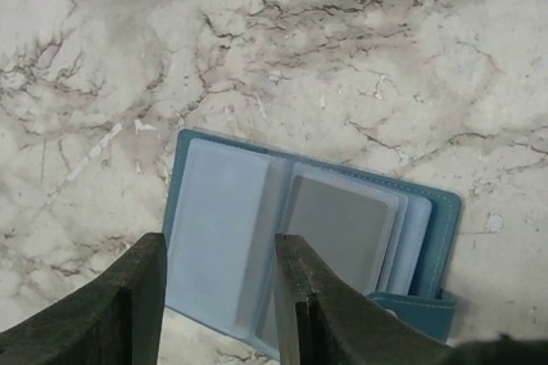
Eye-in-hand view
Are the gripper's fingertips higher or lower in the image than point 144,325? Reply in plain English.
The gripper's fingertips are higher in the image.
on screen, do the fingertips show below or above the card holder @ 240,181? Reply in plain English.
In the shot, the fingertips are below the card holder @ 240,181.
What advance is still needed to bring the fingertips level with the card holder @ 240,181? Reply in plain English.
10.3 centimetres forward.
